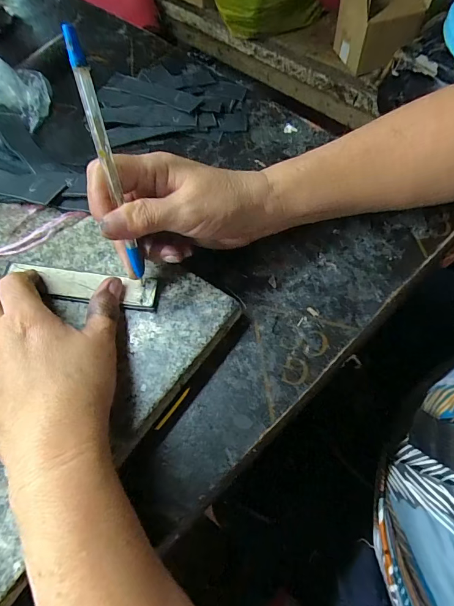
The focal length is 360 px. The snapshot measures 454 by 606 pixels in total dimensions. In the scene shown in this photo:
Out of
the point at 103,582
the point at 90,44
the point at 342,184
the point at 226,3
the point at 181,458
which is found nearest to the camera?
the point at 103,582

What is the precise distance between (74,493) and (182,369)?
9.1 centimetres

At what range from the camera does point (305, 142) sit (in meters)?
0.341

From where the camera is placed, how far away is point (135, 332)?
0.817 ft

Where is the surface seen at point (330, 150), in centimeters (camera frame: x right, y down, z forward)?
(7.4, -10.9, 25.4)

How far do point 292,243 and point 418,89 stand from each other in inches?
17.19

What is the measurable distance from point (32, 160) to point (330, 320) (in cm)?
31.2

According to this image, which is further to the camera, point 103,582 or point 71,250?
point 71,250

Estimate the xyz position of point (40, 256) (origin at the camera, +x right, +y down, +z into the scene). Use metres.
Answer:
(-0.152, -0.038, 0.289)

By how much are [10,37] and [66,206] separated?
1.345 ft

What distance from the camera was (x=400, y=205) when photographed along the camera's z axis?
0.275 meters

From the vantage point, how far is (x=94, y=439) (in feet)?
0.600

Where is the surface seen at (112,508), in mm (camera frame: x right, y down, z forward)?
(-55, 98, 170)

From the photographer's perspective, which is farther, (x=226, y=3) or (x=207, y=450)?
(x=226, y=3)

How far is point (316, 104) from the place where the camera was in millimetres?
901

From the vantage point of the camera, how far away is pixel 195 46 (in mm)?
1133

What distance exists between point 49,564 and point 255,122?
38.1 cm

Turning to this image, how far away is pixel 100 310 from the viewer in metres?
0.234

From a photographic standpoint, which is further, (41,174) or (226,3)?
(226,3)

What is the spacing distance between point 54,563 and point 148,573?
0.142 feet

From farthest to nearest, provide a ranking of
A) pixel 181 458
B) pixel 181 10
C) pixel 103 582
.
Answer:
pixel 181 10 > pixel 181 458 > pixel 103 582

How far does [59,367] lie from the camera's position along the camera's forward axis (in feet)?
0.643

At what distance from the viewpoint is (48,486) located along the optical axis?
0.165 meters
